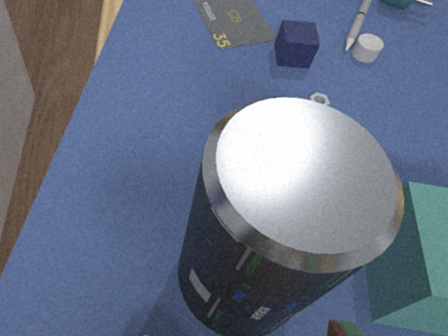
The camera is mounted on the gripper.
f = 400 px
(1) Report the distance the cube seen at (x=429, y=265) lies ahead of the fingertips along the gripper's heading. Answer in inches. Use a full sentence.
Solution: Looking down the gripper's axis, the fingertips are behind the cube seen at (x=429, y=265) by 2.8 inches.
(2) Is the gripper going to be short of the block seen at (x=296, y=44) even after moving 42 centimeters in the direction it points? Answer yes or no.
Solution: No
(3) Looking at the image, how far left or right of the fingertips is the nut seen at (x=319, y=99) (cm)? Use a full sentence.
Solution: With respect to the gripper tips, the lateral displacement of the nut seen at (x=319, y=99) is 12.4 centimeters right.
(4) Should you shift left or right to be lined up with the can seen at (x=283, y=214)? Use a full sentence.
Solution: The can seen at (x=283, y=214) lies to the gripper's right.
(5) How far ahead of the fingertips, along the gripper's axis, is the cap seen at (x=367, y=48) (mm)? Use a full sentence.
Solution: The fingertips would come level with the cap seen at (x=367, y=48) after a forward move of 243 millimeters.
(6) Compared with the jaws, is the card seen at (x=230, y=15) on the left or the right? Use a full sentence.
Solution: To bring the tool in line with the card seen at (x=230, y=15), nudge it right.
